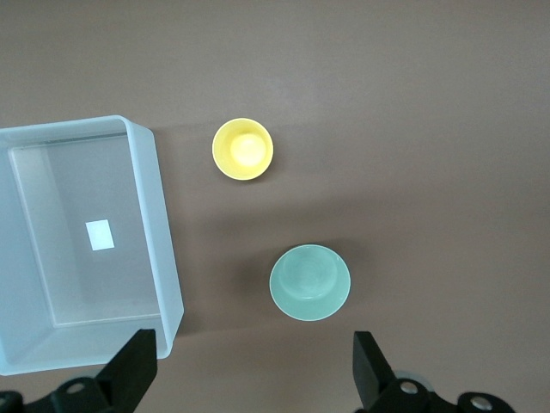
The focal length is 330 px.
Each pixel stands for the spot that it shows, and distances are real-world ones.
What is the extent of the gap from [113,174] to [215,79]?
0.21 m

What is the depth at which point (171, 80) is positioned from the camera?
1.572 ft

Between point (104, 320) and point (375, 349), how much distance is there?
1.779ft

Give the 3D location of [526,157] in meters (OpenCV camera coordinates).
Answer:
(0.378, -0.081, 0.501)

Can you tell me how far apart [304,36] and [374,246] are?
329 mm

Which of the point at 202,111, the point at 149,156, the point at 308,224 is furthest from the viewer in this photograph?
the point at 308,224

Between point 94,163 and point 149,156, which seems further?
point 94,163

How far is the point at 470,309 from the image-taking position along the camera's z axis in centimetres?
54.6

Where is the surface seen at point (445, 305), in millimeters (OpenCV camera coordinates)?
(277, 157, 545)

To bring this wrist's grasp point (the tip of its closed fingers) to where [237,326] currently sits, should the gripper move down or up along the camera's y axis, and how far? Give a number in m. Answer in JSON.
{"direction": "down", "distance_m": 0.130}

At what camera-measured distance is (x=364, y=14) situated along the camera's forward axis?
464 mm

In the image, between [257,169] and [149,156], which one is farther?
[257,169]

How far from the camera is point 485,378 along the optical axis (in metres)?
0.57

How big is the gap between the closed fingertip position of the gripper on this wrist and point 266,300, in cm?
38.8

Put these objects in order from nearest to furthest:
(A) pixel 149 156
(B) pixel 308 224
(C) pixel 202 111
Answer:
(A) pixel 149 156
(C) pixel 202 111
(B) pixel 308 224

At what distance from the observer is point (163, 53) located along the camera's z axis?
472 mm

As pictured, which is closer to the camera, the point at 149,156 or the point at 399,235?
the point at 149,156

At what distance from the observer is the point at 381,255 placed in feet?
1.73

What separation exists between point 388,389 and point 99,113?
20.64 inches

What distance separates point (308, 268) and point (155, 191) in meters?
0.26

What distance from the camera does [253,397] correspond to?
575 millimetres

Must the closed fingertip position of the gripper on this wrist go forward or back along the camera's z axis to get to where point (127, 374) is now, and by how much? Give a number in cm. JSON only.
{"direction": "back", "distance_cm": 4.3}

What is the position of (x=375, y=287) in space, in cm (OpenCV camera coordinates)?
(15.9, 12.6, 53.9)

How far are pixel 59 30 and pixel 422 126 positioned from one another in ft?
1.77

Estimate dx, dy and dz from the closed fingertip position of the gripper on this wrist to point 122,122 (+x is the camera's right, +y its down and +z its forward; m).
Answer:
(-0.182, -0.171, 0.246)

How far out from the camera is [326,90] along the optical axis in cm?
48.3

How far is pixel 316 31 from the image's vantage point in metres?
0.47
